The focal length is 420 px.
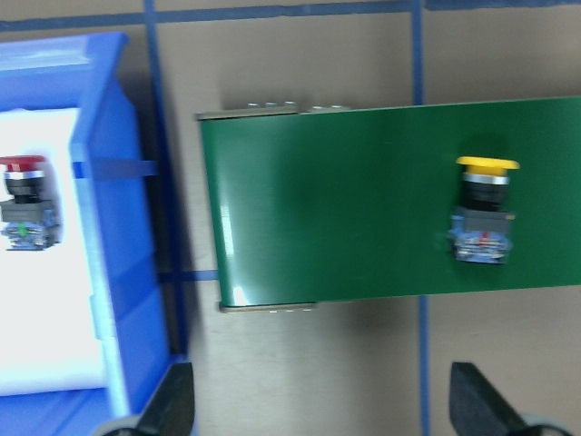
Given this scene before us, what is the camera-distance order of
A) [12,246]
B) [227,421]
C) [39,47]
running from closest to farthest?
[39,47], [12,246], [227,421]

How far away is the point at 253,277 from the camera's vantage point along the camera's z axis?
13.03 inches

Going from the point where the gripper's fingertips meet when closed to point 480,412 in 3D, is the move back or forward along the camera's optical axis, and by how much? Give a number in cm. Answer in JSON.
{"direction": "back", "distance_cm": 3.9}

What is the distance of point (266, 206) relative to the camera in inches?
12.73

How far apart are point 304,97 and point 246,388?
0.286 meters

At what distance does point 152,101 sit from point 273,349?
258 millimetres

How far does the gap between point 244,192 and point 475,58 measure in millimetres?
239

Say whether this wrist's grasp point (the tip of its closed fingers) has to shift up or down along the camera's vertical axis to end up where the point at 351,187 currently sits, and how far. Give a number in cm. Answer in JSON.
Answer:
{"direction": "up", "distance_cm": 8.1}

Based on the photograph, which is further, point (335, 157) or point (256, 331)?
point (256, 331)

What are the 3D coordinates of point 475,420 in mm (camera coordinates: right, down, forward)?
(54, 61, 125)

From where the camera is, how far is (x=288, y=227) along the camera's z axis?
0.326 m

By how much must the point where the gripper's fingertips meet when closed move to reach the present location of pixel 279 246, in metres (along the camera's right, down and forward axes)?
(-0.024, -0.036, 0.168)

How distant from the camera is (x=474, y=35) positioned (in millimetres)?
370

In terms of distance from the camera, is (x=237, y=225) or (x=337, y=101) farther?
(x=337, y=101)

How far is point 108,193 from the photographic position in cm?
28.7

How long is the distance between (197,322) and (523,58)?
385 millimetres

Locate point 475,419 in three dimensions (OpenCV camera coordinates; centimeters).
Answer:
(5.4, 6.0, 12.5)

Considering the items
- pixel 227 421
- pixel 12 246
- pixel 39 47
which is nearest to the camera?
pixel 39 47

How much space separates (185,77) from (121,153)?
97mm

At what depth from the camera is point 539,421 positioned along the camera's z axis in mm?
425

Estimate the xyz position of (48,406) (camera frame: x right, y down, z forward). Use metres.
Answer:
(-0.222, 0.171, 0.377)

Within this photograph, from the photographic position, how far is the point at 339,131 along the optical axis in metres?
0.315

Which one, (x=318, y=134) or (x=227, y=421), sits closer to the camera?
(x=318, y=134)

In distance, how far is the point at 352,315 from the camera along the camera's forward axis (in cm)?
40.8

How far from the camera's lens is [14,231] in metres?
0.347

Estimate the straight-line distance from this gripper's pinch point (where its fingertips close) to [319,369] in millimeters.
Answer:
273

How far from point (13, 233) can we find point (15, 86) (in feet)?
0.391
